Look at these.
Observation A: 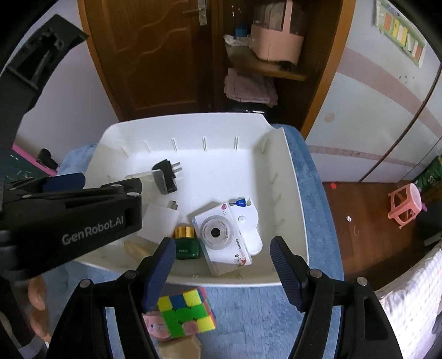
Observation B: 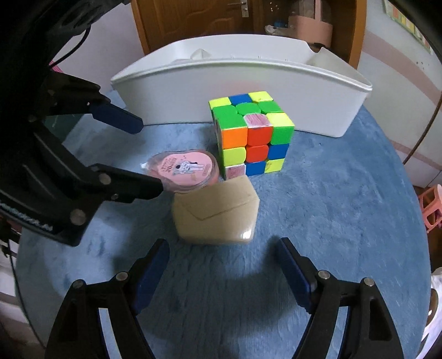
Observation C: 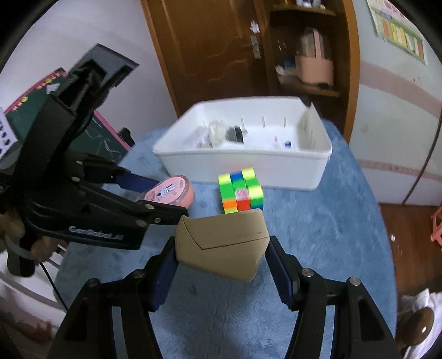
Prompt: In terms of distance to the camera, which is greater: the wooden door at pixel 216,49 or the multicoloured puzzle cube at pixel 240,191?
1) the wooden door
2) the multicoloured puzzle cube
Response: 1

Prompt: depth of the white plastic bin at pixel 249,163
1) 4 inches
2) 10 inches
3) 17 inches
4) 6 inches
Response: 2

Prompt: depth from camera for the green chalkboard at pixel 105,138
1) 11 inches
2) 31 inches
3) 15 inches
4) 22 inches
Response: 4

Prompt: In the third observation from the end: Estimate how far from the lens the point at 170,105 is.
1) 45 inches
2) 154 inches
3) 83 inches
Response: 1

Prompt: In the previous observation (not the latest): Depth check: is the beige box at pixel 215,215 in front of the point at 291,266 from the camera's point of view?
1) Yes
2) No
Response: 2

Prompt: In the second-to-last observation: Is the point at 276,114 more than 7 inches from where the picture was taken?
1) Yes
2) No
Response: 2

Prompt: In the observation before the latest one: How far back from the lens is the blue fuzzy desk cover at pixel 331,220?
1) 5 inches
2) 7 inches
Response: 1

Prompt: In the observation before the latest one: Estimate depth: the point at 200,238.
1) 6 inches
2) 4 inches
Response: 2

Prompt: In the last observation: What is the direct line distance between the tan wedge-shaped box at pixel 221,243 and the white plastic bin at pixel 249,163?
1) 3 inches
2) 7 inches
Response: 2

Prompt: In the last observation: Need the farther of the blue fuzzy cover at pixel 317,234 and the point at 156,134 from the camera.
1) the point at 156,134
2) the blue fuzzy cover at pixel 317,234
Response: 1

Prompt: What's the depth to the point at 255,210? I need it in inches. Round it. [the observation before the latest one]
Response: 4 inches

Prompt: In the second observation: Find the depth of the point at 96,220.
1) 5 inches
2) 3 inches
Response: 1

